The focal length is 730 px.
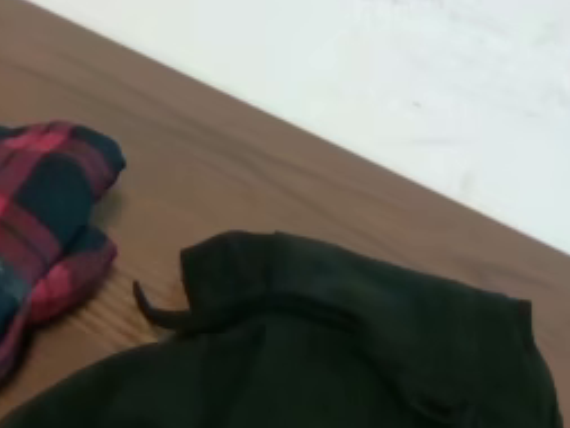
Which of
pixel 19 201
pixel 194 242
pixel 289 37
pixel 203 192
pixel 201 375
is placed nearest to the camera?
pixel 201 375

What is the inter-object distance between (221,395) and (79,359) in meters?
0.085

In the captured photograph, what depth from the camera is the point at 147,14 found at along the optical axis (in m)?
0.668

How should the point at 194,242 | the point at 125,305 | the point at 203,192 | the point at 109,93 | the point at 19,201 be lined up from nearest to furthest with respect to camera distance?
the point at 19,201
the point at 125,305
the point at 194,242
the point at 203,192
the point at 109,93

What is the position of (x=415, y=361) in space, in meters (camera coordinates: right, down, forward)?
(0.059, 0.068, 0.345)

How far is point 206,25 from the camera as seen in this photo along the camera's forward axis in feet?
2.142

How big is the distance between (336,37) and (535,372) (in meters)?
0.337

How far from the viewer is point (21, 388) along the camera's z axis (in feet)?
0.982

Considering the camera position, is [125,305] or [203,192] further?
[203,192]

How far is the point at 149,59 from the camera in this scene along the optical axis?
0.670 metres

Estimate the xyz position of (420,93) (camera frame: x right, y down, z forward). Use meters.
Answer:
(0.107, -0.098, 0.617)

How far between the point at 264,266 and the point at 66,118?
0.228 meters

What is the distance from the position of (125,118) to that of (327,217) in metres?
0.172

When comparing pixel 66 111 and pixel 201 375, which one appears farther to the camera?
pixel 66 111

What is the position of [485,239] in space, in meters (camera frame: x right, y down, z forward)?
(0.151, 0.020, 0.584)

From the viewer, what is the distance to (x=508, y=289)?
0.528 metres

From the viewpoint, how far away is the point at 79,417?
0.261 m

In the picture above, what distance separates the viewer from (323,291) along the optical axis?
35.6 cm

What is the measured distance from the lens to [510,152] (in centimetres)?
61.1

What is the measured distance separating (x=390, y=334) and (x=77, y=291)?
0.148m

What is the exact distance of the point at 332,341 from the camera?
1.052 feet

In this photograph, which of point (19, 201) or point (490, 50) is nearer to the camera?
point (19, 201)

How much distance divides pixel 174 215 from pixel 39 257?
0.514ft
